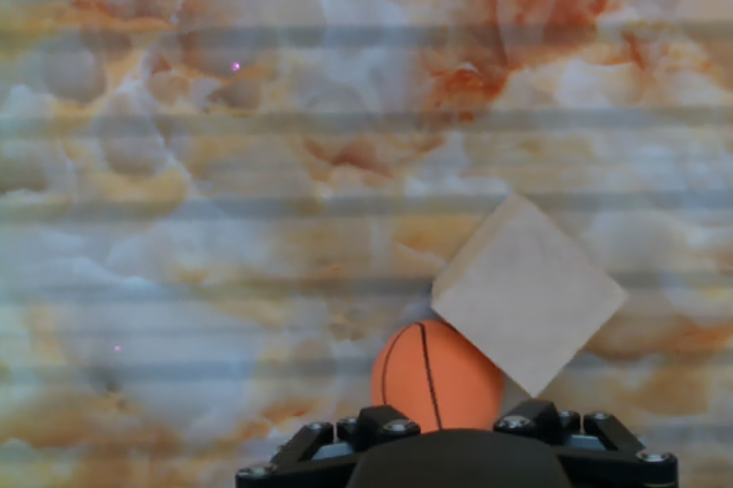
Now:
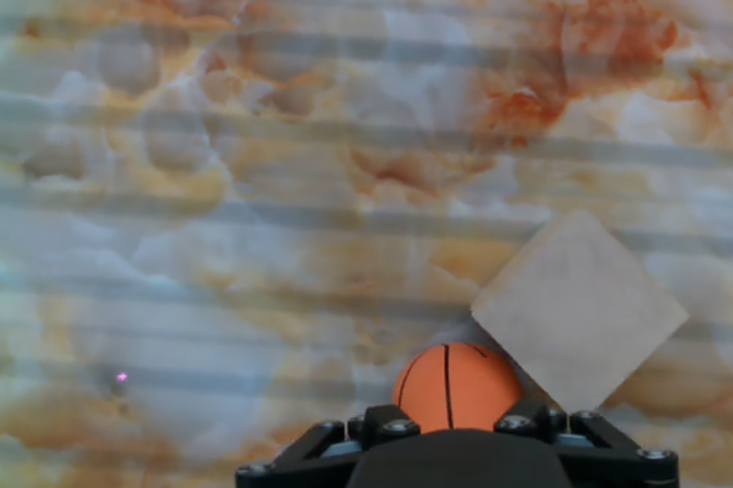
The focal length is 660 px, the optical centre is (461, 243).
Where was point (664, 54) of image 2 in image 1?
[597, 19]
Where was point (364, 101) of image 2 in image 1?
[311, 91]
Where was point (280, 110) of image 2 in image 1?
[229, 106]
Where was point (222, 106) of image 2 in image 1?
[171, 106]
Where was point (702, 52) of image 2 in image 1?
[634, 13]
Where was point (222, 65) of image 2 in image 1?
[166, 65]
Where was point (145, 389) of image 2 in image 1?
[139, 383]
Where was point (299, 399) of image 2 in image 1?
[283, 378]
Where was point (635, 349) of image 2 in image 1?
[584, 311]
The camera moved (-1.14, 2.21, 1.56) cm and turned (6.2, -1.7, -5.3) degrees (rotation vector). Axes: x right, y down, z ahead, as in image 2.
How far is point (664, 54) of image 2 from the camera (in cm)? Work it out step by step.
Match in image 1: (597, 19)
Lens distortion: small
With the camera's turn undone = (597, 19) rotated by (-6.2, 1.7, 5.3) degrees = (630, 109)
Parallax in y = 109 - 54 = 55 px
Pixels from centre = 109 - 243 = -134 px
Depth = (focal length * move down - pixels from centre * move ahead) / parallax = (660 * 2.21 - (-134) * 1.56) / 55 = (1458.6 - (-209.04)) / 55 = 1667.64 / 55 = 30.3 cm
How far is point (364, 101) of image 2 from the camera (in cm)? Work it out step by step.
Match in image 1: (311, 91)
Lens distortion: small
With the camera's turn undone = (311, 91) rotated by (-6.2, 1.7, 5.3) degrees = (345, 153)
Parallax in y = 153 - 101 = 52 px
Pixels from centre = 153 - 243 = -90 px
Depth = (focal length * move down - pixels from centre * move ahead) / parallax = (660 * 2.21 - (-90) * 1.56) / 52 = (1458.6 - (-140.4)) / 52 = 1599 / 52 = 30.8 cm
